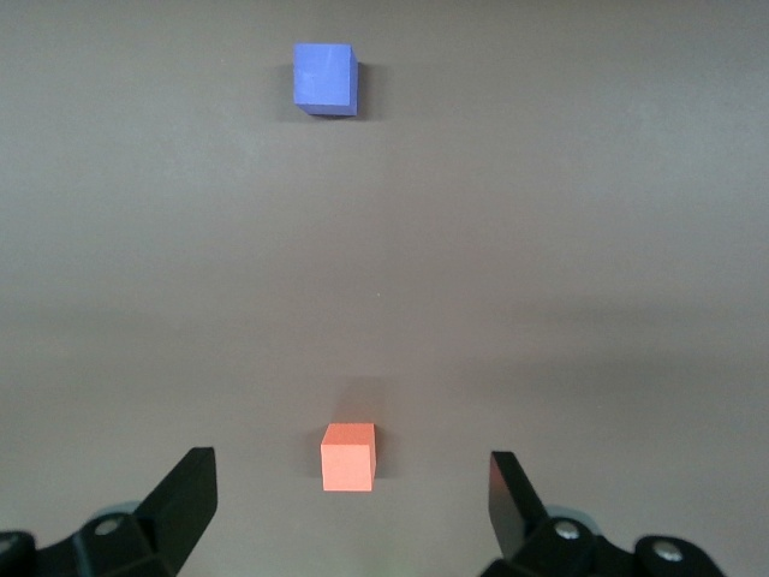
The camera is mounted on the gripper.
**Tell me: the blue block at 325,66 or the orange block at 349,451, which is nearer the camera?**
The blue block.

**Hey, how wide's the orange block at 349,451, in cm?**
About 6.5 centimetres.

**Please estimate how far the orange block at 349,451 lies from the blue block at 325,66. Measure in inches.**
About 17.3 inches.

